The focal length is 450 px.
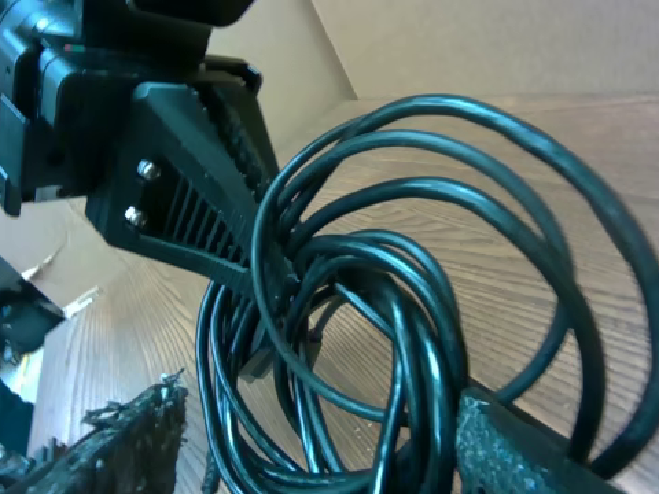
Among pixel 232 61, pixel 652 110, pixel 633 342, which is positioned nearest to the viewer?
pixel 232 61

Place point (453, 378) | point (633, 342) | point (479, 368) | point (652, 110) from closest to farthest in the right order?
point (453, 378), point (633, 342), point (479, 368), point (652, 110)

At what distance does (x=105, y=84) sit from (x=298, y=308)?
0.09 metres

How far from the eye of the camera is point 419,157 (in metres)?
0.64

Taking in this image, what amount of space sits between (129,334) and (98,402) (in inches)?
4.82

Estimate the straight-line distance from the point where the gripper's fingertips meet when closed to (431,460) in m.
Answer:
0.03

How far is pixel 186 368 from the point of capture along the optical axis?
1.736 feet

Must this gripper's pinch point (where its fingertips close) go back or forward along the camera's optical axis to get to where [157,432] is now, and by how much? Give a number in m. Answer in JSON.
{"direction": "back", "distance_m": 0.018}

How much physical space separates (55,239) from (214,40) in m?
0.49

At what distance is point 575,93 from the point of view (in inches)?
21.94

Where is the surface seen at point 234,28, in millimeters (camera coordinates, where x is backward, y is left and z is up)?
(-887, 192, 440)

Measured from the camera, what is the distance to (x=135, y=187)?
0.15 meters

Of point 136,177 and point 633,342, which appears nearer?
point 136,177

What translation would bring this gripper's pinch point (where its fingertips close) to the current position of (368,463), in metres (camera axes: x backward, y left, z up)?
(-0.227, -0.029, -0.122)

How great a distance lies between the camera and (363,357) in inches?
15.84

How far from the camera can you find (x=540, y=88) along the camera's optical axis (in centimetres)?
59.5

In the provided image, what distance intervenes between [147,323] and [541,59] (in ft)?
2.16

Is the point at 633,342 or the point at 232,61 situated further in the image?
the point at 633,342

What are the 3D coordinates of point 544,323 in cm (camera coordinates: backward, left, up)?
(-33.6, -16.1, -5.7)

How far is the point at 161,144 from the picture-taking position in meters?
0.14

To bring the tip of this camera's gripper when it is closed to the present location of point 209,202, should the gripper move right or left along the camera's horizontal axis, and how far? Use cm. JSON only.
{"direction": "left", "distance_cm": 3.9}

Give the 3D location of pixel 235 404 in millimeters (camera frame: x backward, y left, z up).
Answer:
(-155, 33, -55)

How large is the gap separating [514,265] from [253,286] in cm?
31.5

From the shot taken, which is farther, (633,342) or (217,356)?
(633,342)

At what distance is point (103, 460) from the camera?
0.201 ft

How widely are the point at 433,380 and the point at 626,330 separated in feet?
0.87

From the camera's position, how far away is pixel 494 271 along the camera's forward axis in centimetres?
40.2
